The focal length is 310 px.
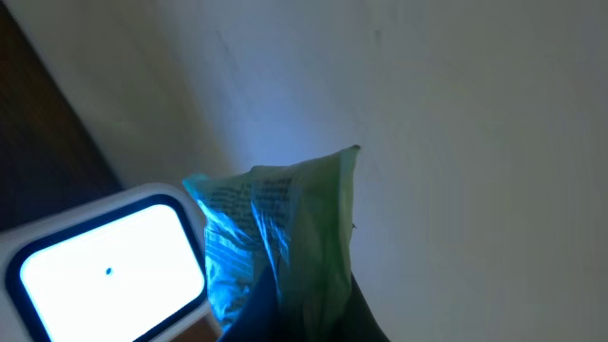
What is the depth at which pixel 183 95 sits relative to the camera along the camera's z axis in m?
0.20

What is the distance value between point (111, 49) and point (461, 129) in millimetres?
221

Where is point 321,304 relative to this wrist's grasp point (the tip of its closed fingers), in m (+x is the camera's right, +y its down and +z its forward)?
(0.005, -0.005, -0.028)

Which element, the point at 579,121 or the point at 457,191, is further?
the point at 457,191

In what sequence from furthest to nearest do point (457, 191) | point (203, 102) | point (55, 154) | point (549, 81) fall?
point (55, 154), point (203, 102), point (457, 191), point (549, 81)

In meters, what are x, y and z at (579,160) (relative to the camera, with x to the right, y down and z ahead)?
(0.131, -0.005, 0.143)

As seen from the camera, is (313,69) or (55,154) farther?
(55,154)

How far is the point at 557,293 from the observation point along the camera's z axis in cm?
17.2

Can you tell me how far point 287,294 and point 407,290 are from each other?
0.16m

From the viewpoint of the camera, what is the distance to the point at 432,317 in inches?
8.14

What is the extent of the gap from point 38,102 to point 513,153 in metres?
0.30

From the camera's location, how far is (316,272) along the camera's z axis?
2.88 inches

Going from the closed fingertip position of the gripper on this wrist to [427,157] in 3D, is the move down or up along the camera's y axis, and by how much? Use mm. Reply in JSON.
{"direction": "up", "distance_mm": 42}

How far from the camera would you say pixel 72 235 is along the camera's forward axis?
151mm

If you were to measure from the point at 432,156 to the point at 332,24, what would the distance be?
8.6 cm

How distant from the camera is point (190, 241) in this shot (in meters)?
0.19

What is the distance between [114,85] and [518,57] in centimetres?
24.2

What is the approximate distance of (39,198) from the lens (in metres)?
0.20

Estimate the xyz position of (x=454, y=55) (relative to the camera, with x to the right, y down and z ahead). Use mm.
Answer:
(72, -54, 143)

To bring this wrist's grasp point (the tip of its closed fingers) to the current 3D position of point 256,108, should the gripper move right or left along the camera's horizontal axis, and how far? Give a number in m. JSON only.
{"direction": "left", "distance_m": 0.027}

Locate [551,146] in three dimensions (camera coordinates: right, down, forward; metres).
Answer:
(0.119, -0.011, 0.145)

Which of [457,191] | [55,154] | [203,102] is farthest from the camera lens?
[55,154]

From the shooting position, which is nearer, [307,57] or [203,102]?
[307,57]

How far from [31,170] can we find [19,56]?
0.271 feet

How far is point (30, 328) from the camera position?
136mm

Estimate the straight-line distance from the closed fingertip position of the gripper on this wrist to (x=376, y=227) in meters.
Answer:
0.11

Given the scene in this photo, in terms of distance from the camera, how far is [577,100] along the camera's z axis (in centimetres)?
13.5
